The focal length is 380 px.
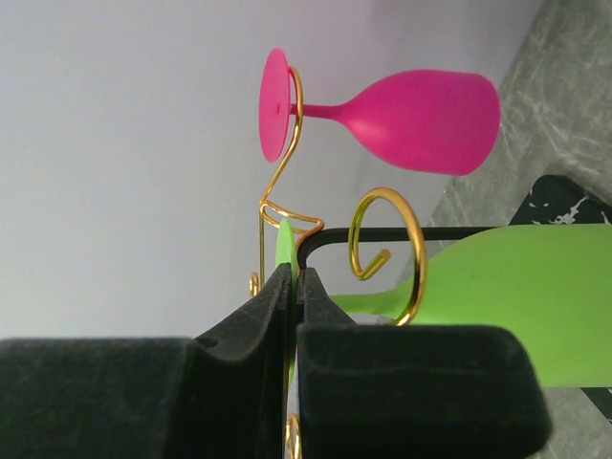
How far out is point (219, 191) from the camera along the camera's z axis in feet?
1.425

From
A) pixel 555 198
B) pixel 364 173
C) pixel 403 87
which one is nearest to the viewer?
pixel 403 87

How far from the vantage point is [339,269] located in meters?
0.587

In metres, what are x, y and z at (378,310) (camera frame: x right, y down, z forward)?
(0.029, 0.038, 0.170)

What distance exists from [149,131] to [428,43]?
0.296 meters

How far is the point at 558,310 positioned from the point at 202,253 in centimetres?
41.5

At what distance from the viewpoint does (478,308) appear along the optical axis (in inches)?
6.31

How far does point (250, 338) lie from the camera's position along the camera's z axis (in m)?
0.077

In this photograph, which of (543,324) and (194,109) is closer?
(543,324)

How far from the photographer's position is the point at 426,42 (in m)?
0.384

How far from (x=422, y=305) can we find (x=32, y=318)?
524 millimetres

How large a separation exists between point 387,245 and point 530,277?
16.58 inches

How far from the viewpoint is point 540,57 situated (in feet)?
1.290

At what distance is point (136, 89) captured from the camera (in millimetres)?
336

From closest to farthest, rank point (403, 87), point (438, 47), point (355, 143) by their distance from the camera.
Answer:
point (403, 87), point (438, 47), point (355, 143)

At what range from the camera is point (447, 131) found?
0.923 feet

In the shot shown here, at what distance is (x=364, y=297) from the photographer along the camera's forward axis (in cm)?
17.1

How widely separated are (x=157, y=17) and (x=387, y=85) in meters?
0.196

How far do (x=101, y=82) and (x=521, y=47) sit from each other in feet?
1.419

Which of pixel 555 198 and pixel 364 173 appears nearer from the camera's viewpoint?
pixel 555 198

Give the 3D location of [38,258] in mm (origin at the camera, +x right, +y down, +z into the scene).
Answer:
(-313, 36, 424)

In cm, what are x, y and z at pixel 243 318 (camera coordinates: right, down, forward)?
(-1.7, 2.2, 9.0)

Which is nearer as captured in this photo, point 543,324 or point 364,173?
point 543,324

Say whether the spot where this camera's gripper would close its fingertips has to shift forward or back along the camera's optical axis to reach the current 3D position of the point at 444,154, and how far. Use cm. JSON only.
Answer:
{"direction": "forward", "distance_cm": 14.3}

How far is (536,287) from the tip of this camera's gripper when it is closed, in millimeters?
99

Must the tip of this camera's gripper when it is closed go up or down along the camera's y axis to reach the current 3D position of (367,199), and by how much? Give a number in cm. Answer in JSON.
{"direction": "up", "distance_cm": 2.8}

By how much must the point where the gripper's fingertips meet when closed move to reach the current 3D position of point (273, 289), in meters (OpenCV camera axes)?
(-0.009, 0.002, -0.037)
